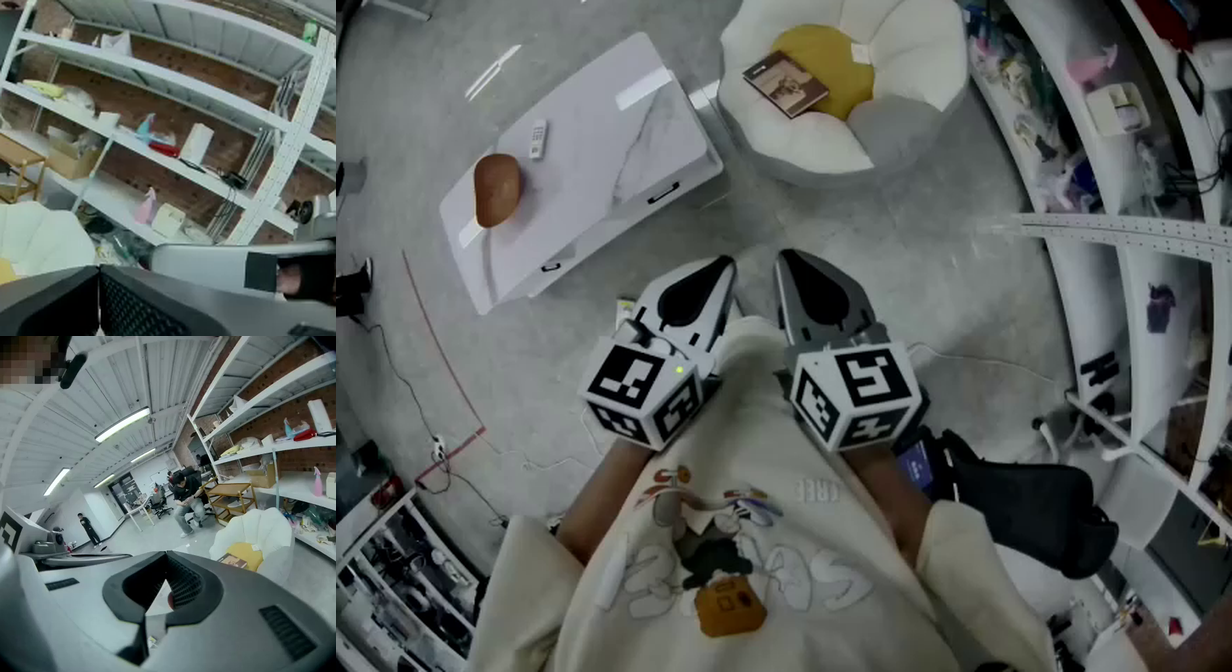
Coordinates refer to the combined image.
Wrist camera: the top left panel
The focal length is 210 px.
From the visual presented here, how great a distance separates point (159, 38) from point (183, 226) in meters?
1.515

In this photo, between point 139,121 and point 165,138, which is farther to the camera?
point 139,121

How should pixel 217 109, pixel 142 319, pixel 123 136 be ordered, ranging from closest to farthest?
1. pixel 142 319
2. pixel 123 136
3. pixel 217 109

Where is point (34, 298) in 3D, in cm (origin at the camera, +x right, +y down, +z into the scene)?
(-4.7, 5.2, 6.4)

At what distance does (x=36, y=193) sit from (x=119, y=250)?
738 millimetres

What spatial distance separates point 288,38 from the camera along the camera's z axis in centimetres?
102.9

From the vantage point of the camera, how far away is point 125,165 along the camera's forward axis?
1.865m

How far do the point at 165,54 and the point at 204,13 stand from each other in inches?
27.51

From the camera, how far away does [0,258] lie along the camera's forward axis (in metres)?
0.827

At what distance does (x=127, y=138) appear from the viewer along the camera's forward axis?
1.172 metres

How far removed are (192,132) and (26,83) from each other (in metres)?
1.290

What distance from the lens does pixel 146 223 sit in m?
1.265

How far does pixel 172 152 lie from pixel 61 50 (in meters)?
1.125

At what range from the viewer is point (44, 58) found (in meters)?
1.891

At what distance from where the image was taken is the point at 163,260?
11.4 centimetres

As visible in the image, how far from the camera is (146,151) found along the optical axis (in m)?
1.159

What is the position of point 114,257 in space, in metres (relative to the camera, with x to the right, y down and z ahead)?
(-0.356, 0.643, 1.443)

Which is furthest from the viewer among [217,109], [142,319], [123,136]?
[217,109]

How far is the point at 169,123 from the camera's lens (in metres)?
1.779

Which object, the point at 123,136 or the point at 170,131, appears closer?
the point at 123,136

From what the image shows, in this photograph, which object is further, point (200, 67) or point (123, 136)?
point (200, 67)

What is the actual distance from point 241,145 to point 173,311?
5.778ft

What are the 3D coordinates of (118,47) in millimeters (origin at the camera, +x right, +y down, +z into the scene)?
(-324, -892, 1421)
